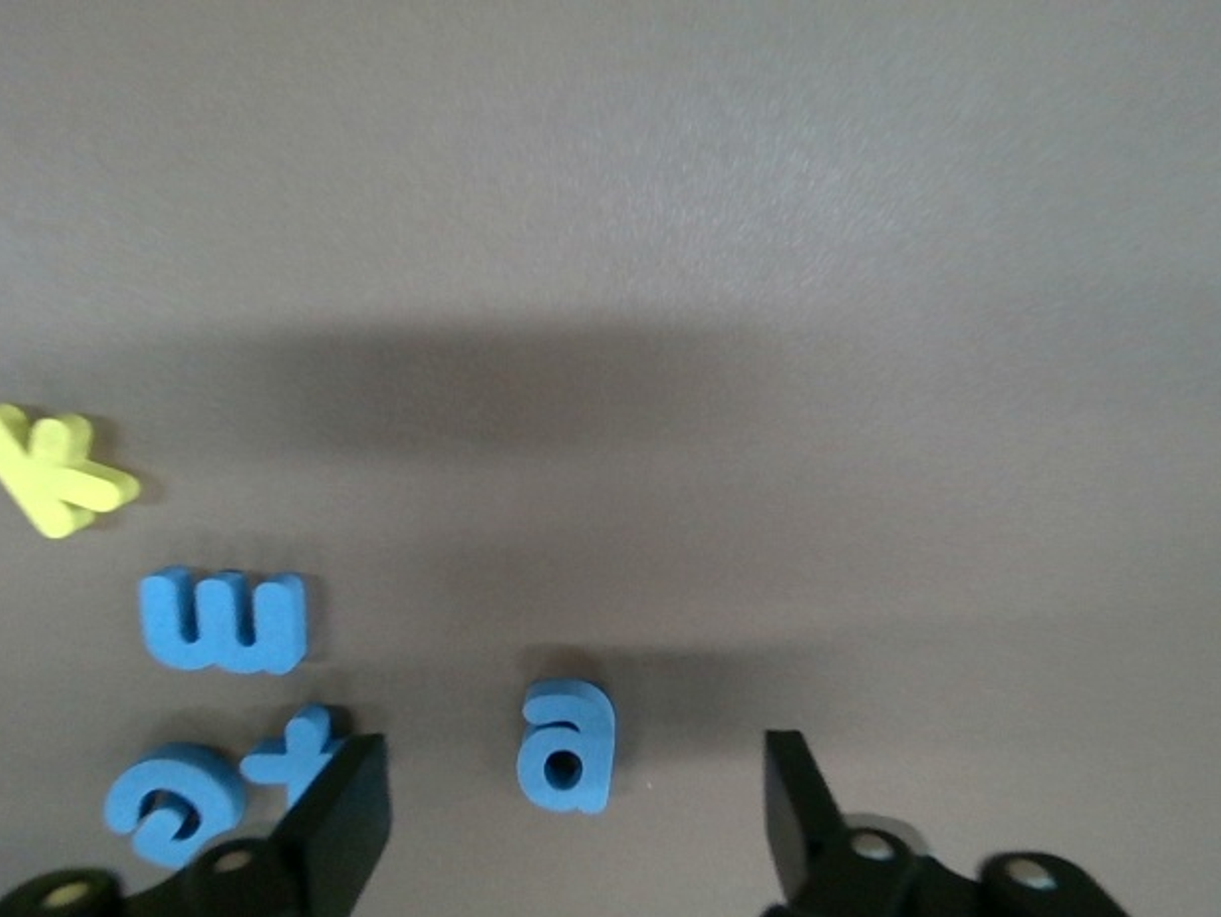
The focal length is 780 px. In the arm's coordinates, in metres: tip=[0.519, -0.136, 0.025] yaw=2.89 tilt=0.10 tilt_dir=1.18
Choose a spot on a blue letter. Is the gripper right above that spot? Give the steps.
Blue letter: at (567, 754)
Going straight down, the gripper lands at: (582, 710)
Offset right in the image ~ -0.005 m
Offset up in the image ~ -0.017 m
Image right, in the arm's axes = (cos(yaw), sin(yaw)) = (cos(2.89), sin(2.89)) = (-0.969, 0.249)
Image up, in the arm's axes = (-sin(yaw), cos(yaw)) = (-0.249, -0.969)
Move = offset right * image right + offset up * image up = -0.005 * (-0.969, 0.249) + (-0.017) * (-0.249, -0.969) = (0.009, 0.015) m
Goal = tip + move = (0.519, -0.136) + (0.009, 0.015) = (0.528, -0.121) m
Distance to move = sqrt(0.009**2 + 0.015**2) = 0.017 m
Lined up (within 0.02 m)? 0.017 < 0.02, so yes
